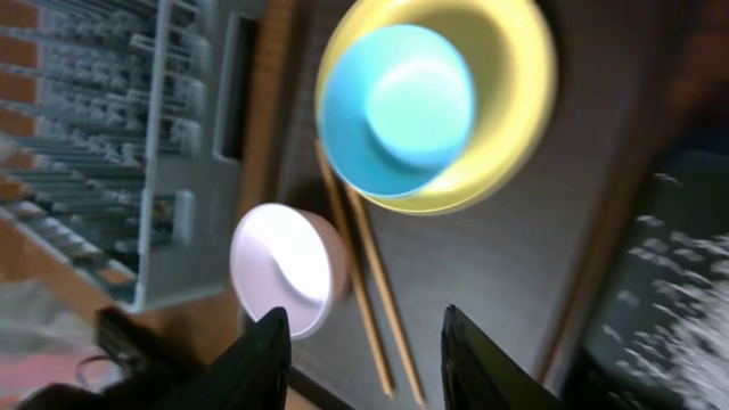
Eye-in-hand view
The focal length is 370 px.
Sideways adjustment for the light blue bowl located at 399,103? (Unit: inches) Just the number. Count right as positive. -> 1.2
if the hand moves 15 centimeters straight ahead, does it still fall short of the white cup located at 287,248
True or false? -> true
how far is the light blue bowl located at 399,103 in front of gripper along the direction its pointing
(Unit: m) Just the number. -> 0.239
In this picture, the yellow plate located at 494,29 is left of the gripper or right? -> right
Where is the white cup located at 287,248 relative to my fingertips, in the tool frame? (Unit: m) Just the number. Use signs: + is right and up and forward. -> (-0.077, -0.127, 0.251)
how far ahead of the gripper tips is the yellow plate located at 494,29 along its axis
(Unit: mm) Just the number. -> 217
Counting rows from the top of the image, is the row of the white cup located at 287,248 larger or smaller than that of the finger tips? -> smaller
